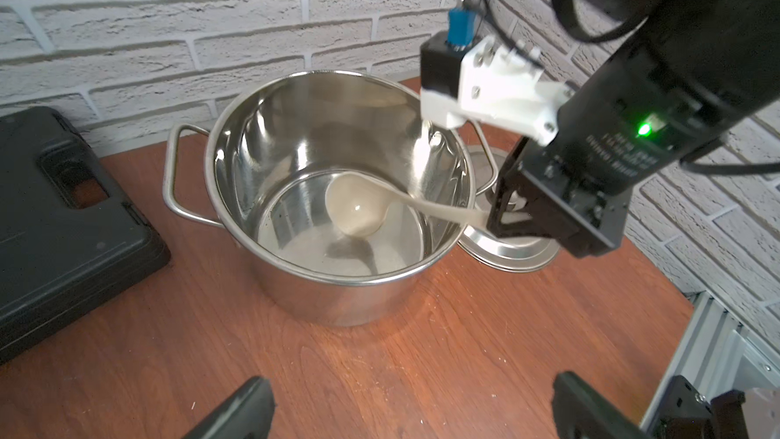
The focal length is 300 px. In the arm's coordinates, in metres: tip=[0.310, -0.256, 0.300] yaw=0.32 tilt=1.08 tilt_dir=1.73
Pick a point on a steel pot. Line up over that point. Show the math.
Steel pot: at (314, 124)
Spot straight below the gripper: (343, 413)
Gap right in the image ≈ -0.086 m
Gap up in the image ≈ 0.308 m
Image right, in the arm's axes = (cos(yaw), sin(yaw)) = (cos(0.32), sin(0.32)) = (0.949, 0.315)
Image up, in the arm's axes = (-sin(yaw), cos(yaw)) = (-0.315, 0.949)
Move = gap right * image right + gap up * image up = -0.086 * (0.949, 0.315) + 0.308 * (-0.315, 0.949) = (-0.179, 0.265) m
Goal = tip + move = (0.310, -0.256) + (-0.179, 0.265) = (0.131, 0.009) m
Distance to move = sqrt((-0.179)^2 + 0.265^2) = 0.320 m
Already lined up (within 0.02 m)? 0.320 >= 0.02, so no
